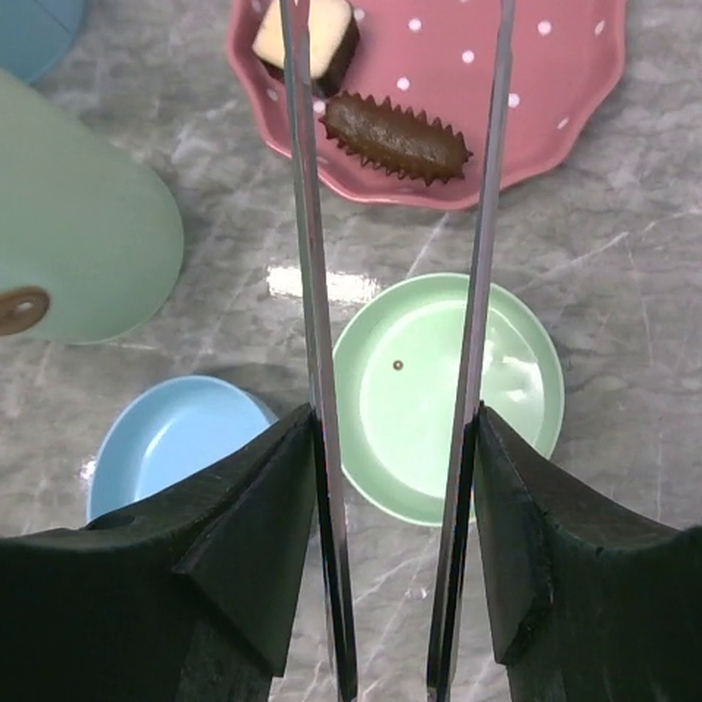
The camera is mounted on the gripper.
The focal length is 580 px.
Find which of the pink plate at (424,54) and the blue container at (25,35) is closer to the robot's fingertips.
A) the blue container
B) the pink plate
B) the pink plate

